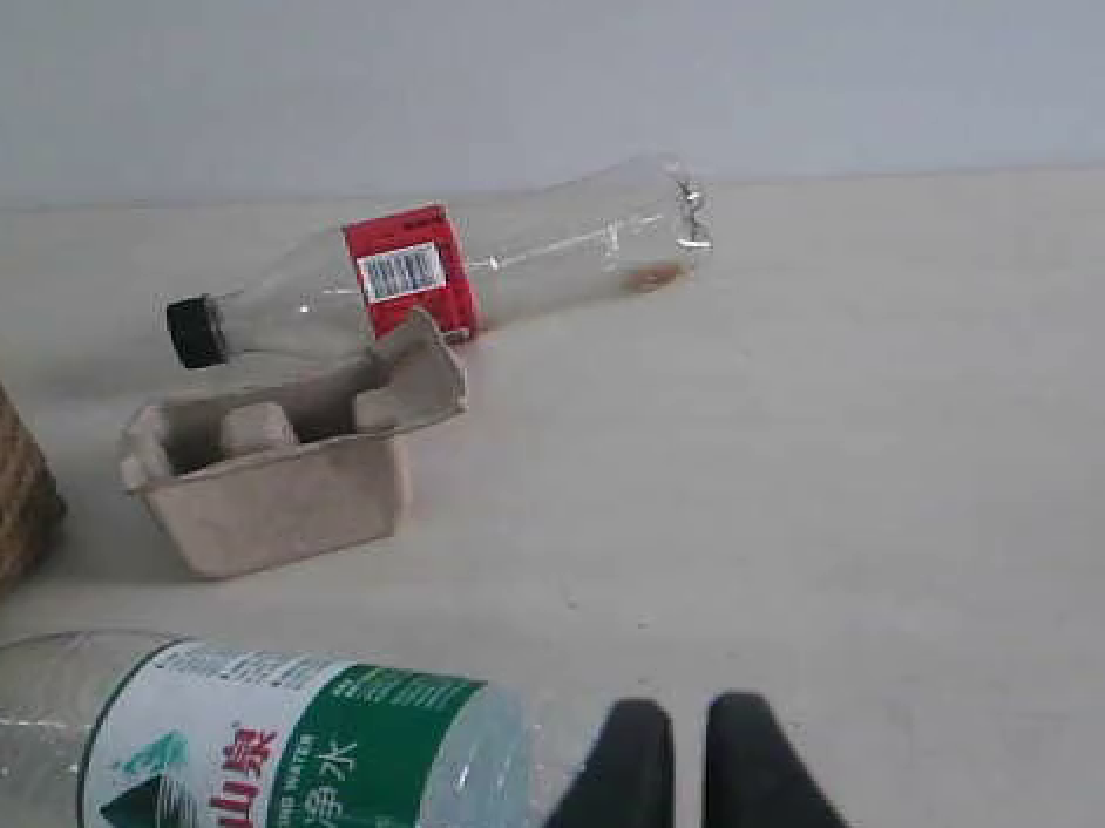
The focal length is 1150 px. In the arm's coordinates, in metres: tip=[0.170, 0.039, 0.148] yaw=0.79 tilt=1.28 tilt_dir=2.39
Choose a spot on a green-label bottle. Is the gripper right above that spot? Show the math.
Green-label bottle: pixel (252, 791)
Where the gripper would land: below the picture
Error right in the picture ~ -0.113 m
Error up in the picture ~ 0.095 m
Picture right, in the arm's axes = (cos(yaw), sin(yaw)) = (cos(0.79), sin(0.79)) = (0.704, 0.710)
Picture up, in the arm's axes = (-sin(yaw), cos(yaw)) = (-0.710, 0.704)
Move = error right * picture right + error up * picture up = -0.113 * (0.704, 0.710) + 0.095 * (-0.710, 0.704) = (-0.147, -0.013) m
Target = tip + move = (0.170, 0.039) + (-0.147, -0.013) = (0.023, 0.026) m
Distance to move = sqrt((-0.147)**2 + (-0.013)**2) = 0.148 m
Lined up (within 0.02 m)? 0.148 >= 0.02, so no
